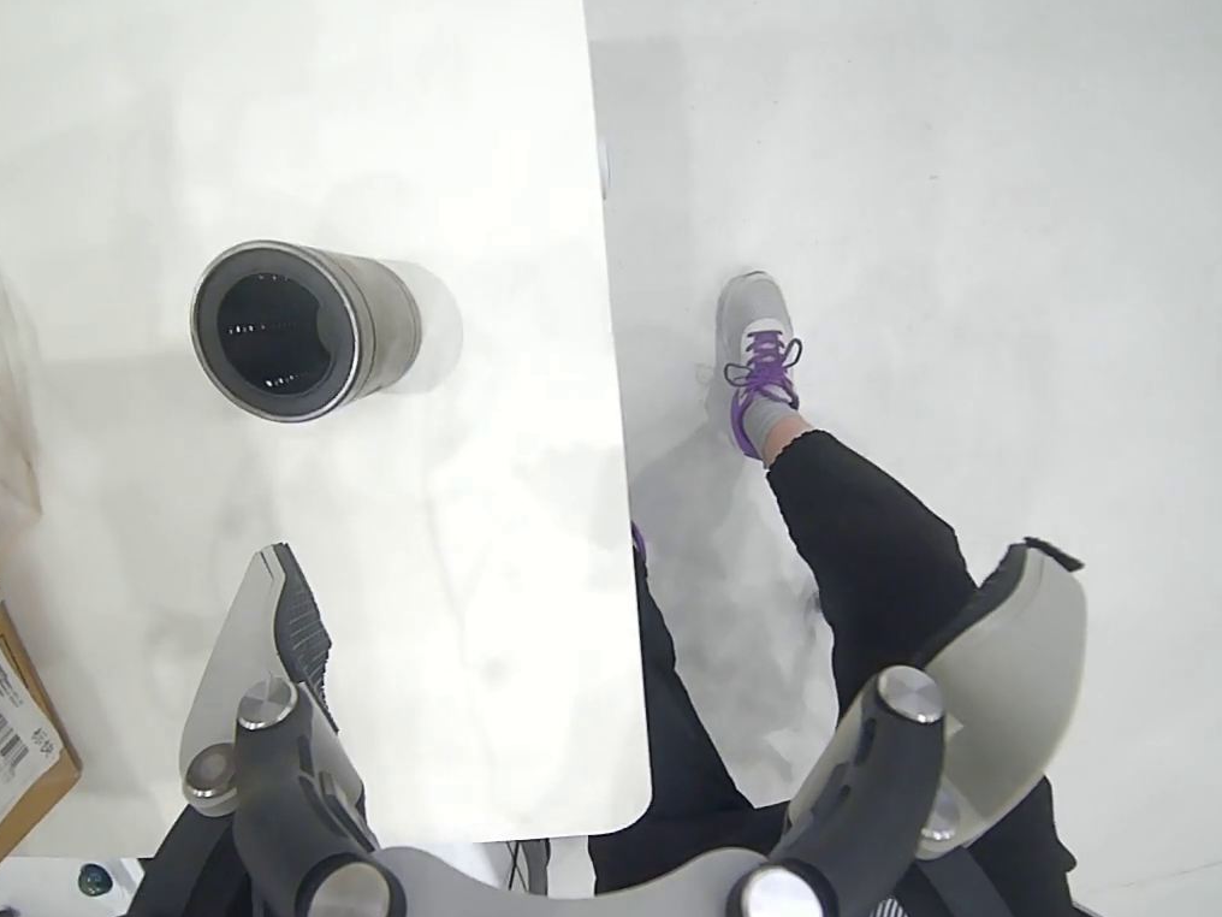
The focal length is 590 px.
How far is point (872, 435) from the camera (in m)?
0.908
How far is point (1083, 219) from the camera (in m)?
0.804
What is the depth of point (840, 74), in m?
0.757
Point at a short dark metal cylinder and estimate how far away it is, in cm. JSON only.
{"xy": [296, 332], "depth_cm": 20.3}
